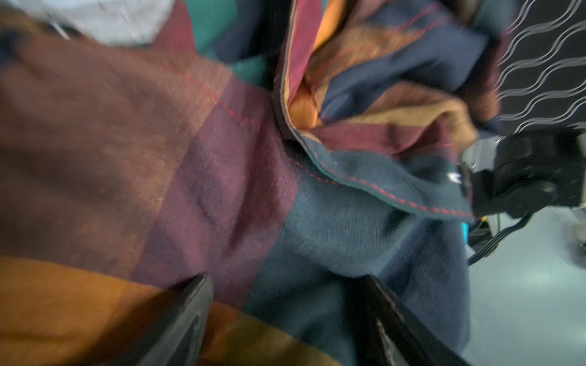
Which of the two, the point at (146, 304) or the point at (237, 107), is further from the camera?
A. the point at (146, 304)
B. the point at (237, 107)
B.
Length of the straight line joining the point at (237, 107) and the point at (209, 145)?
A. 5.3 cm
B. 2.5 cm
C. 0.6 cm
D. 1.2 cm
B.
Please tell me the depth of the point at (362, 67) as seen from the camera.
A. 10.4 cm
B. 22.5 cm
A.
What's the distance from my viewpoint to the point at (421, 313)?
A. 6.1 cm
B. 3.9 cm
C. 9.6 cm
C.
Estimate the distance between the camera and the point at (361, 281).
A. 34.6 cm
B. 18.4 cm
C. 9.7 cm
C.
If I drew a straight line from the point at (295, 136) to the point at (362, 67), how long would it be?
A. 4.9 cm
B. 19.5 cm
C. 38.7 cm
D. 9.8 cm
A.
